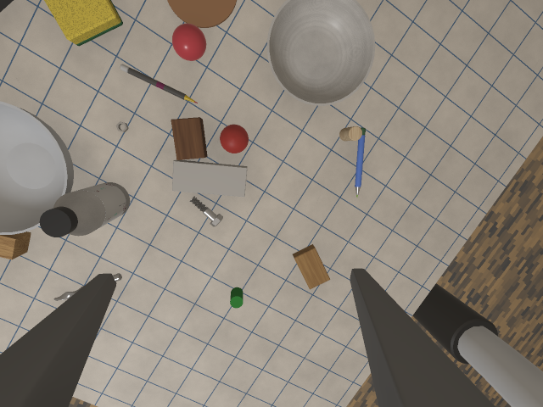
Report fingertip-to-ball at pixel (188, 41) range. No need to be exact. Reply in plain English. I'd put it at 0.34 m.
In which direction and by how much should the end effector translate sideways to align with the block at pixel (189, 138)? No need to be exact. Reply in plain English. From here, 0.09 m to the left.
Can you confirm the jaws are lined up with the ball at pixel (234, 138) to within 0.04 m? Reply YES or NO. NO
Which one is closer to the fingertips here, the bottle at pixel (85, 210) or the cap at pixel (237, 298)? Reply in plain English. It's the bottle that's closer.
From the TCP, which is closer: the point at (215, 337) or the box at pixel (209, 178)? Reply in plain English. I'd say the box at pixel (209, 178).
